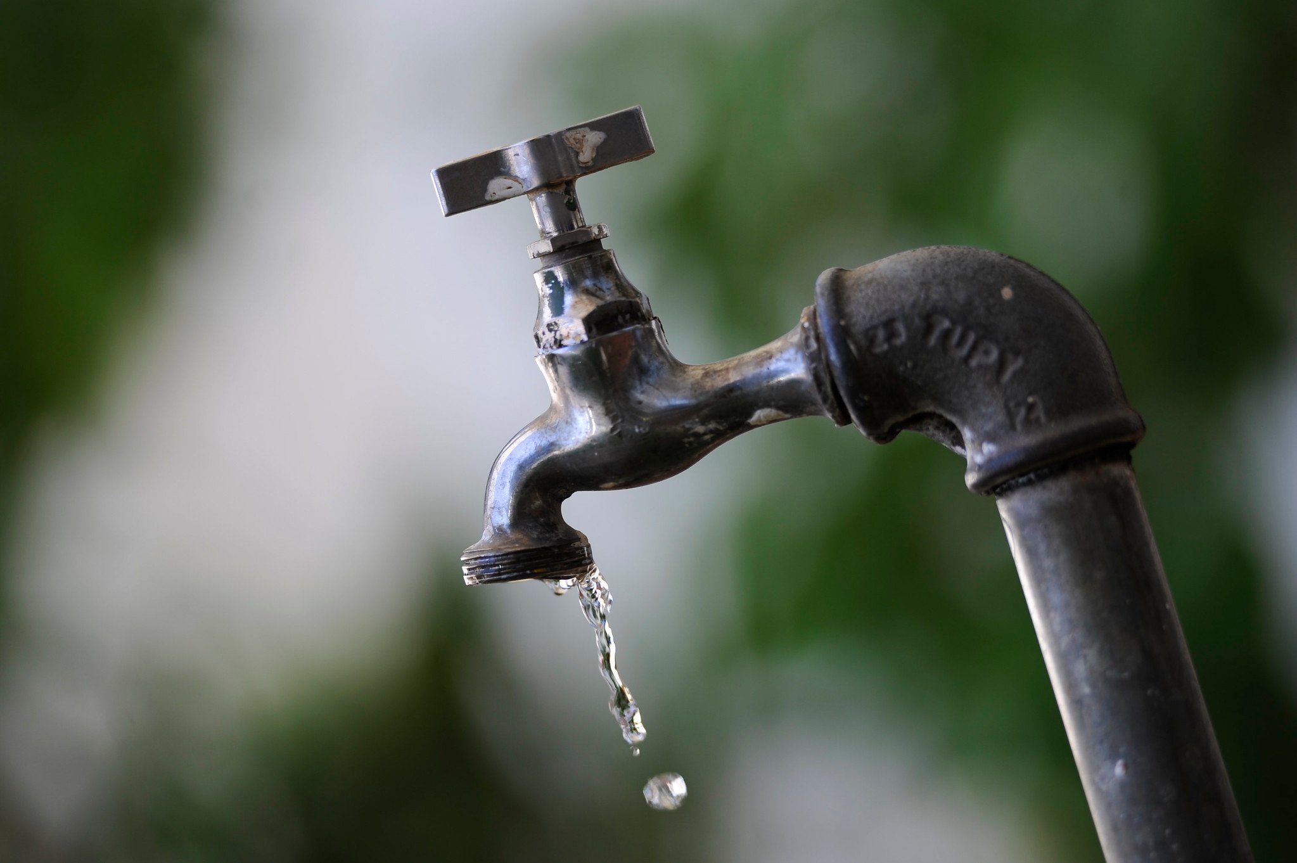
Operator: Estimate how far from the lens the vertical pipe near (1122, 666) is. In cm, please.
Robot: approx. 31.1 centimetres
Operator: Which lies at the greater depth: the chrome faucet near (609, 361) or the water stream near (621, 693)?
Robot: the water stream
Operator: What's the distance to the spot at pixel (623, 140) from the camera position, in cm?
Robot: approx. 34.0 centimetres
Operator: How far into the scene is the faucet nut near (567, 240), counting from the camera, in cm?
Robot: approx. 34.2 centimetres
Operator: What depth does the camera see the elbow pipe fitting at, in cm?
Robot: approx. 31.7 centimetres
